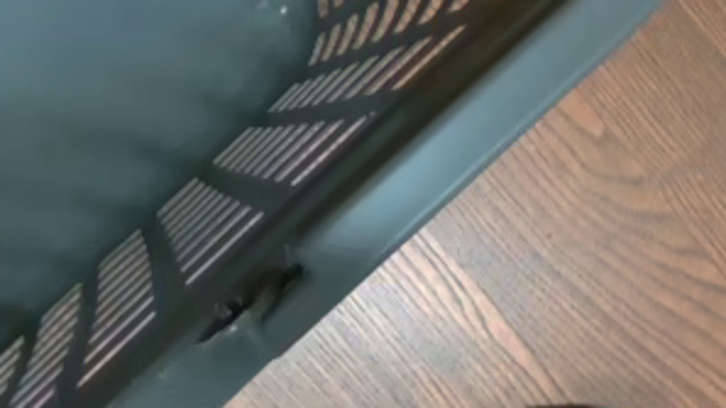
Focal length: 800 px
Q1. Along the viewing direction, how far away is pixel (646,284)?
A1. 19.3 in.

Q2. Pixel (13,235) and pixel (309,274): which of them is farther from the lens?
A2. Pixel (13,235).

Q3. For this image, is pixel (583,257) less than 40 in away from the camera? Answer yes or no.
A3. Yes.

